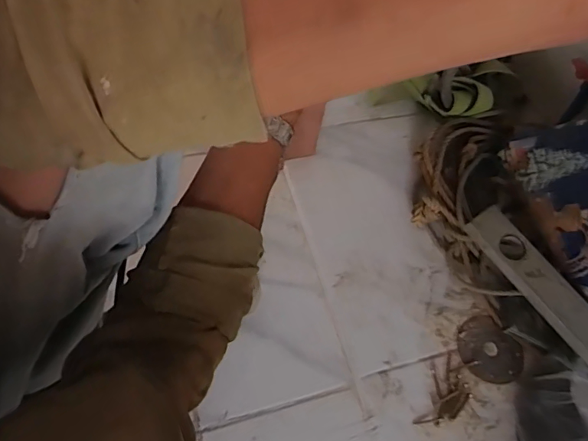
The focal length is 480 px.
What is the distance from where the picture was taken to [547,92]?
836 mm

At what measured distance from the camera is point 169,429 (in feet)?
1.04

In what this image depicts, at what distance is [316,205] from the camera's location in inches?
28.71

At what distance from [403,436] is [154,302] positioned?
0.37 meters

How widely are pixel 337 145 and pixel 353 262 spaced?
21.0cm

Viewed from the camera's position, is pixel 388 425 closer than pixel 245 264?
No

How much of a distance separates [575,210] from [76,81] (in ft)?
1.97

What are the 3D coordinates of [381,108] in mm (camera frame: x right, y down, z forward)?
(153, -196, 832)

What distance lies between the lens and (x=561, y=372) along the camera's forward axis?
1.909 ft

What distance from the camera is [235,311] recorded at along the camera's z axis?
36.2 cm

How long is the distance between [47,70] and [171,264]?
0.20 metres

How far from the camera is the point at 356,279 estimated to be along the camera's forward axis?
0.66 m

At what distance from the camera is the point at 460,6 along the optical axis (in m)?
0.15

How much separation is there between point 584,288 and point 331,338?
32.3 centimetres

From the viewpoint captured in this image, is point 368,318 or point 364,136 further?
point 364,136

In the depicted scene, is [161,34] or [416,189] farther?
[416,189]

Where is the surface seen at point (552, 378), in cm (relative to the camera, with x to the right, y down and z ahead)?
(31.5, 19.3, 58.3)

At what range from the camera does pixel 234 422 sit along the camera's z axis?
0.58 meters

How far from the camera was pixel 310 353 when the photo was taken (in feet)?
2.04

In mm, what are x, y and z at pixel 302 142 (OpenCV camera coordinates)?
(13, -121, 737)

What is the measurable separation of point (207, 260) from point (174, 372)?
0.261ft

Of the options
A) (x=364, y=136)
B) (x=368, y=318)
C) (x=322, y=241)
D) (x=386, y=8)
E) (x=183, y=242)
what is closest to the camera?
(x=386, y=8)

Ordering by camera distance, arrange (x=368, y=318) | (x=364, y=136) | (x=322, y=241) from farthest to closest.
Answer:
(x=364, y=136) > (x=322, y=241) > (x=368, y=318)
